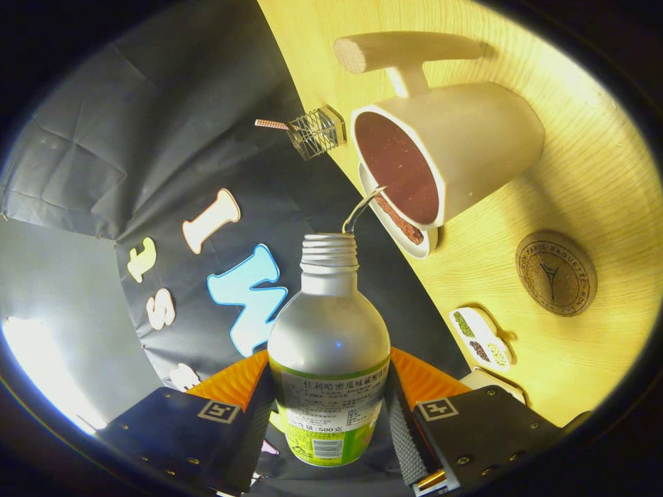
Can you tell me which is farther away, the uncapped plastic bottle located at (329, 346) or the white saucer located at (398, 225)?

The white saucer

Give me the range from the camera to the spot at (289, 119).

77.3 cm

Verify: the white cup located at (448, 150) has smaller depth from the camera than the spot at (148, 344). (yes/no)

Yes

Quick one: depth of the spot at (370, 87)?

23.0 cm

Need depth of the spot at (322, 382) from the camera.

8.6 cm

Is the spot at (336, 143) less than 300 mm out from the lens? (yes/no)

No

